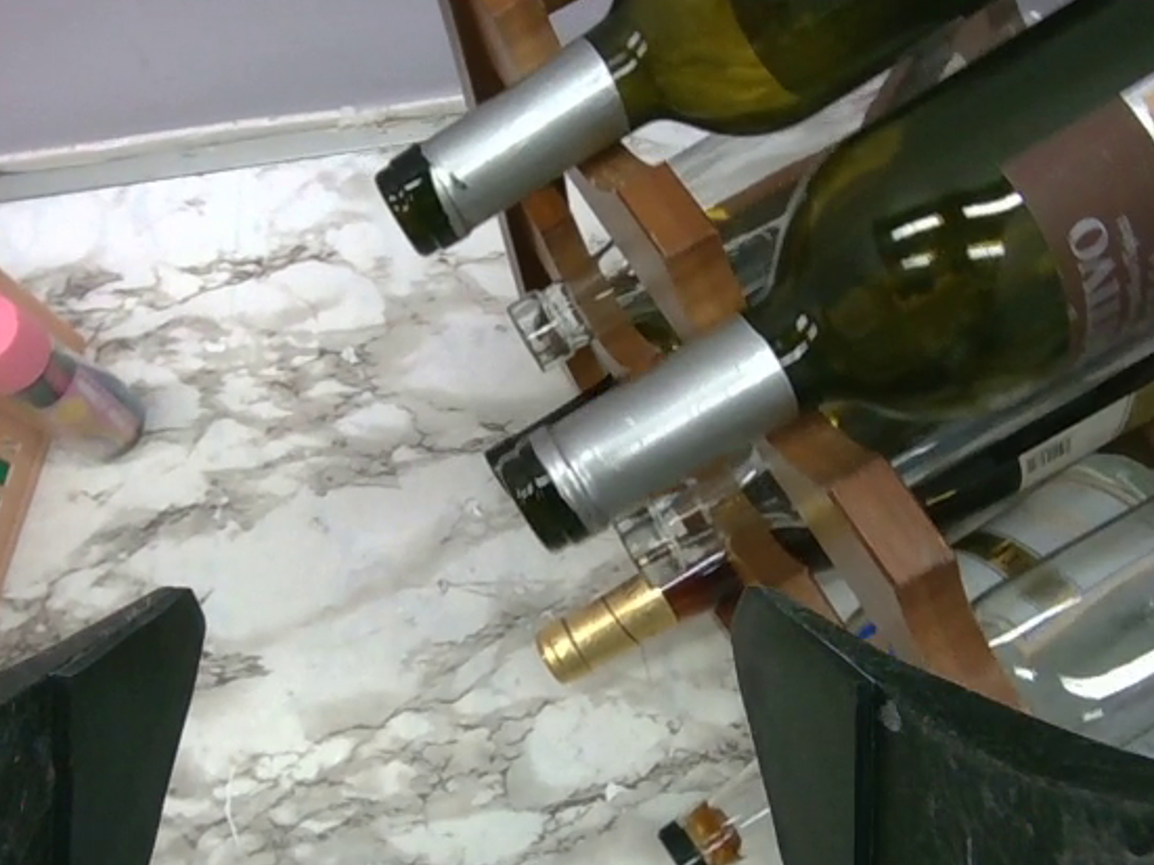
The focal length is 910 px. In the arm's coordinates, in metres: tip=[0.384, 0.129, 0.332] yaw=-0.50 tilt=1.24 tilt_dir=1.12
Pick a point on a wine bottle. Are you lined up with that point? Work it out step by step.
Wine bottle: at (905, 281)
Going straight down, the gripper lands at: (606, 762)
Error right in the image ~ 0.087 m
Error up in the image ~ 0.074 m
Image right, in the arm's axes = (cos(yaw), sin(yaw)) = (cos(-0.50), sin(-0.50)) = (0.878, -0.479)
Image up, in the arm's axes = (-sin(yaw), cos(yaw)) = (0.479, 0.878)
Move = error right * image right + error up * image up = 0.087 * (0.878, -0.479) + 0.074 * (0.479, 0.878) = (0.112, 0.023) m
Target = tip + move = (0.384, 0.129) + (0.112, 0.023) = (0.496, 0.152) m
Length of the move = sqrt(0.112**2 + 0.023**2) = 0.114 m
Lined up (within 0.02 m)? 0.114 >= 0.02, so no
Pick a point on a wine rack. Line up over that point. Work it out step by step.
Wine rack: at (855, 543)
Going straight down, the gripper lands at: (606, 762)
Error right in the image ~ 0.075 m
Error up in the image ~ 0.026 m
Image right, in the arm's axes = (cos(yaw), sin(yaw)) = (cos(-0.50), sin(-0.50)) = (0.878, -0.479)
Image up, in the arm's axes = (-sin(yaw), cos(yaw)) = (0.479, 0.878)
Move = error right * image right + error up * image up = 0.075 * (0.878, -0.479) + 0.026 * (0.479, 0.878) = (0.078, -0.013) m
Target = tip + move = (0.384, 0.129) + (0.078, -0.013) = (0.462, 0.116) m
Length of the move = sqrt(0.078**2 + (-0.013)**2) = 0.079 m
Lined up to begin with (within 0.02 m)? 0.079 >= 0.02, so no
